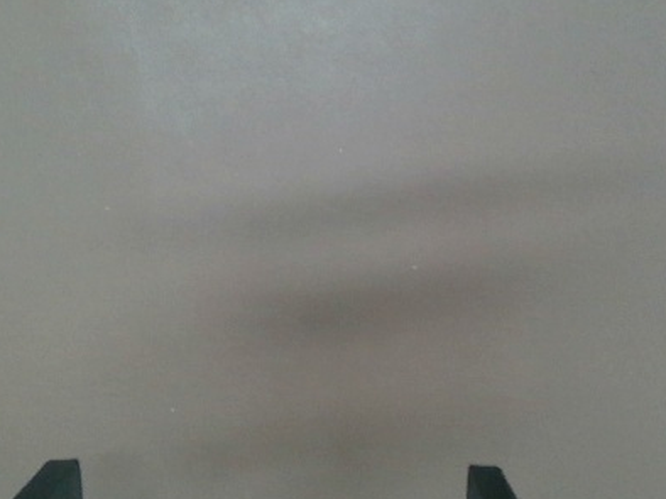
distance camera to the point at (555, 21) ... 518 mm.
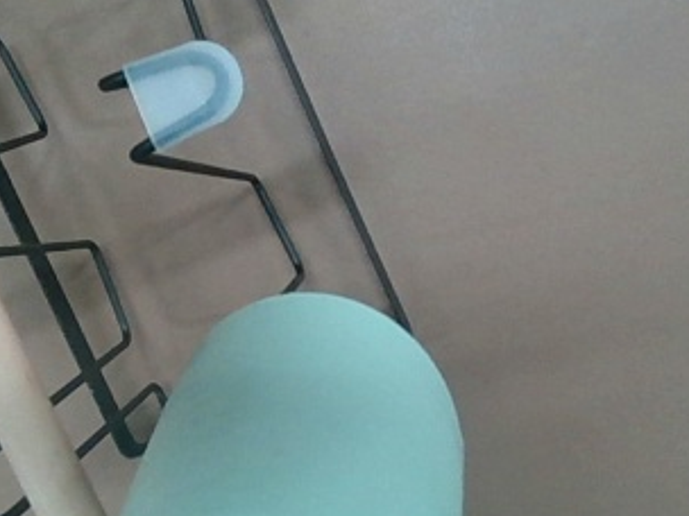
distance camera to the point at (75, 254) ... 366 mm.
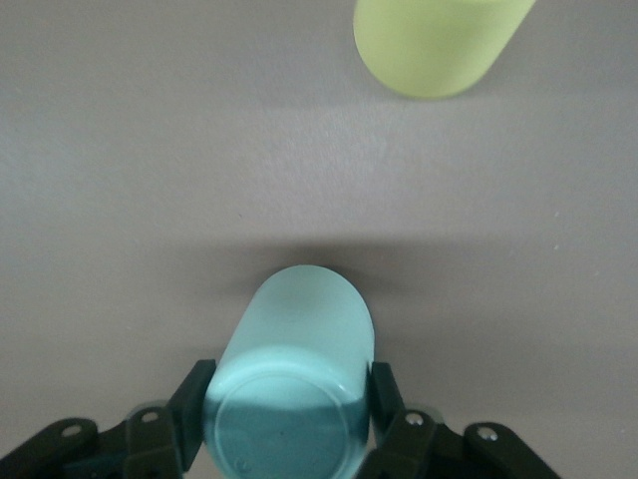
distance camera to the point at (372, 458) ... 89 mm.
